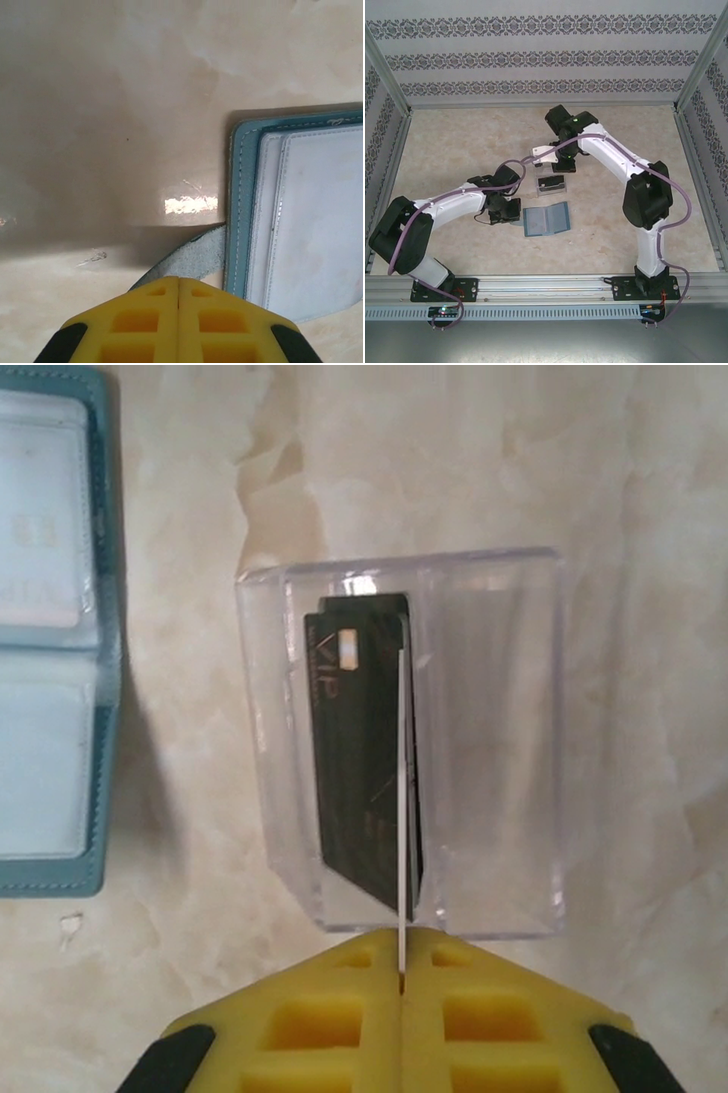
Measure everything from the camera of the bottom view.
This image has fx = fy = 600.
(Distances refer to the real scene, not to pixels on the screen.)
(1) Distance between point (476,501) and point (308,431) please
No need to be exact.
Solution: around 6 centimeters
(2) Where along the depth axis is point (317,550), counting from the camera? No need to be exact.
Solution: around 19 centimeters
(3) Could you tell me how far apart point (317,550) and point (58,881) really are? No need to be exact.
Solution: around 13 centimeters
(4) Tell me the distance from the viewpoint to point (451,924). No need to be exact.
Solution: around 23 centimeters
